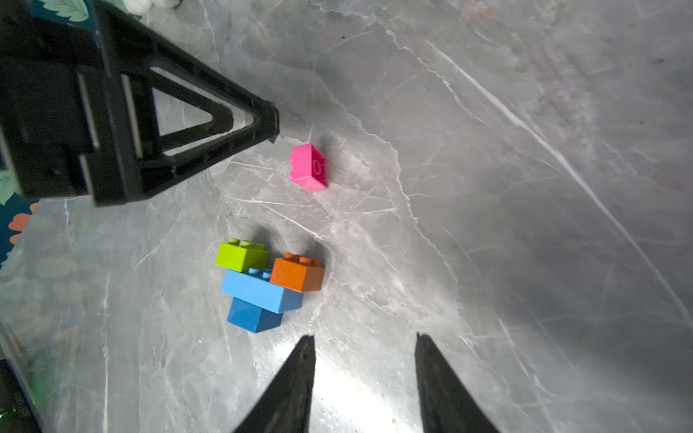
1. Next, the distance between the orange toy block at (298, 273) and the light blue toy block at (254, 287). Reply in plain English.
My estimate is 43 millimeters.
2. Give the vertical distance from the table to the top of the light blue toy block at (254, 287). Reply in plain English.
Its top is 32 millimeters up.
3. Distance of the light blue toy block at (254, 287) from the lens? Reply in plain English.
I'd say 202 millimeters.
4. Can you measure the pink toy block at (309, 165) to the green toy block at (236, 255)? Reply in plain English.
Straight line: 100 millimeters.
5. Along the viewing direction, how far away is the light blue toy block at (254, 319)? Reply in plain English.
Roughly 196 millimeters.
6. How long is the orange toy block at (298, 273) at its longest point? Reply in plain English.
around 43 millimeters
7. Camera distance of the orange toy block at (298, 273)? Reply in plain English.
193 millimeters from the camera.
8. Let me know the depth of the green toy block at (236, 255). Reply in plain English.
It's roughly 216 millimeters from the lens.
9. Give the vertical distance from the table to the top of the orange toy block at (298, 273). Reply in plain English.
It reaches 32 millimeters.
